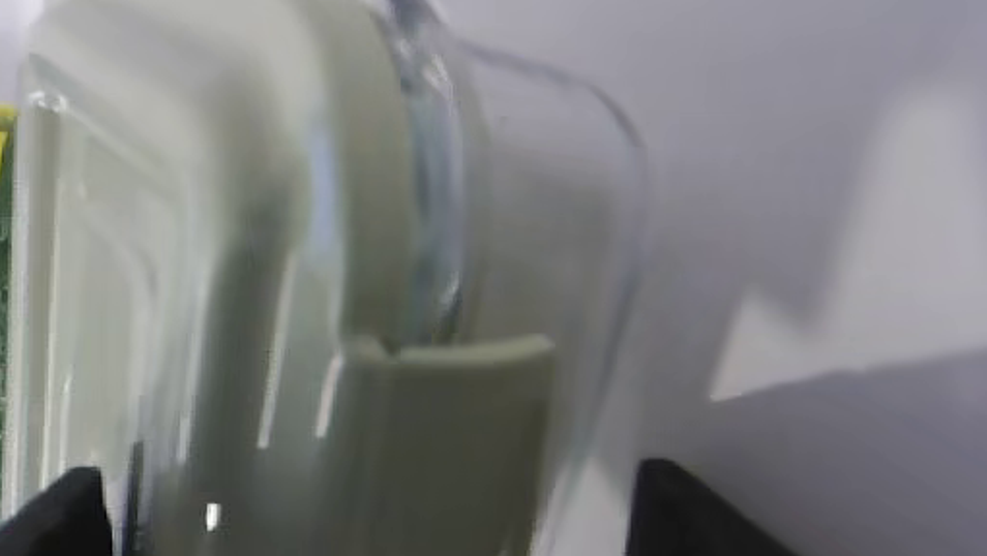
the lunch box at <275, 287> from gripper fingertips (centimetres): 4.6
